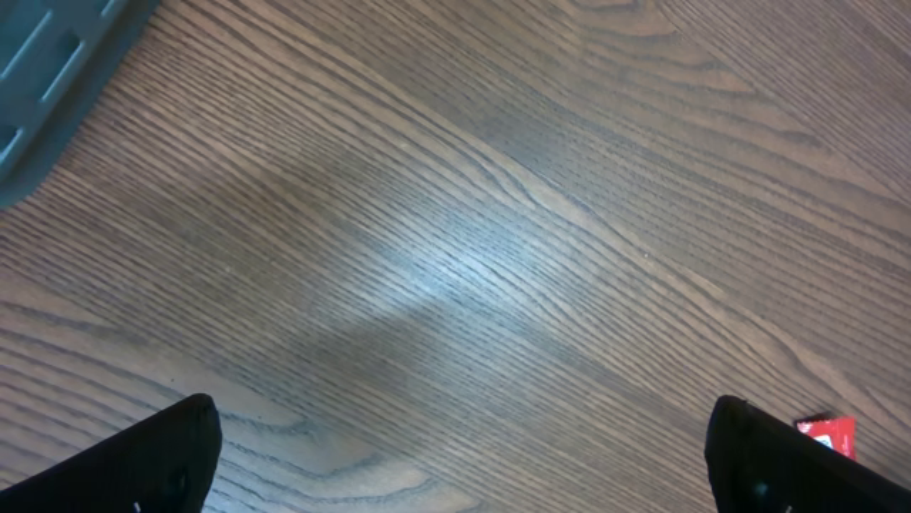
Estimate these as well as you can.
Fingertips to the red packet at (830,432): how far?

My estimate: 30.4 centimeters.

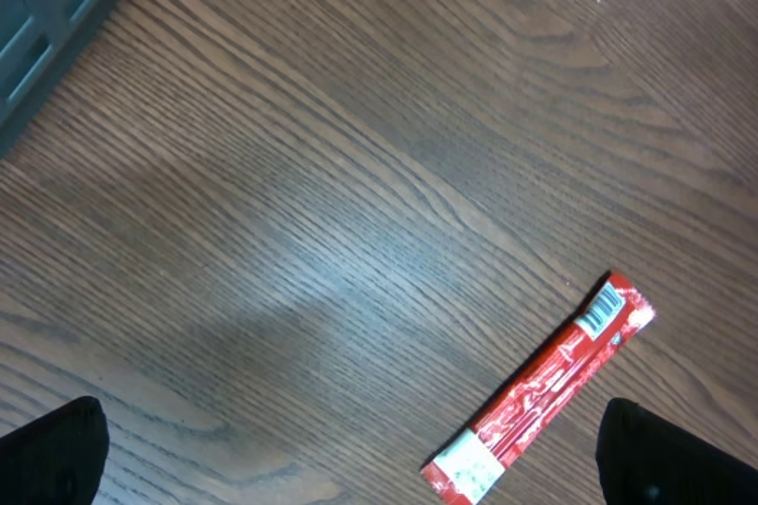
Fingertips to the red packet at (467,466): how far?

My estimate: 17.1 centimeters.

